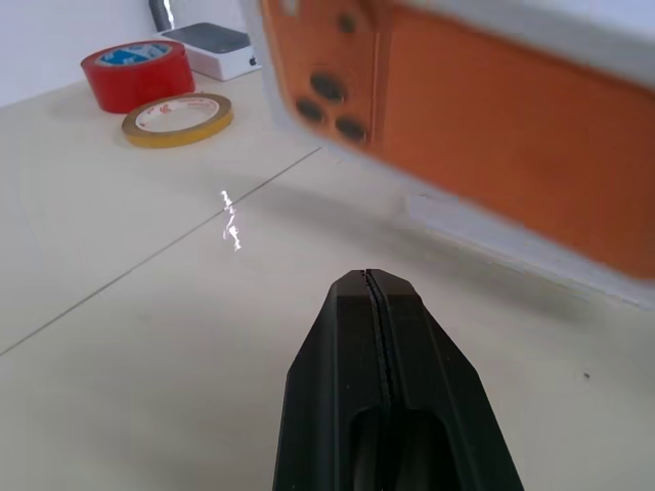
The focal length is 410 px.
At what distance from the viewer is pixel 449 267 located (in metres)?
0.220

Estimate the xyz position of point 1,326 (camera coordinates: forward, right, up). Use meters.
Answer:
(0.216, -0.177, -0.043)

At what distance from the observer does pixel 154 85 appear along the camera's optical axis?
0.425m

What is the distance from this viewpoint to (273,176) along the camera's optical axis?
0.306 metres

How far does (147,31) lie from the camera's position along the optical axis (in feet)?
1.976

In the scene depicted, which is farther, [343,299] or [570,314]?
[570,314]

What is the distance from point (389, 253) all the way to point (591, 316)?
104mm

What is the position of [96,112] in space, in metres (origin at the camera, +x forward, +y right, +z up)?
(0.438, -0.254, 0.148)

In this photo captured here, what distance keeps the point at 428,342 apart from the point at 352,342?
0.042 ft

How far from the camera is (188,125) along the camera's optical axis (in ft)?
1.284

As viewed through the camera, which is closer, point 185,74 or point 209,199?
point 209,199

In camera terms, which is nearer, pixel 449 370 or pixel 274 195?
pixel 449 370

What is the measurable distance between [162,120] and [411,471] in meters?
0.419

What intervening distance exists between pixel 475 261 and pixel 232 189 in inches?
6.92

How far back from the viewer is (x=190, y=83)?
459 millimetres

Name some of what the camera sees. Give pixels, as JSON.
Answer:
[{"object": "phone", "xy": [491, 154]}]

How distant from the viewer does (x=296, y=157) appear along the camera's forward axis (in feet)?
1.062

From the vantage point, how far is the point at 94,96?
1.551 ft
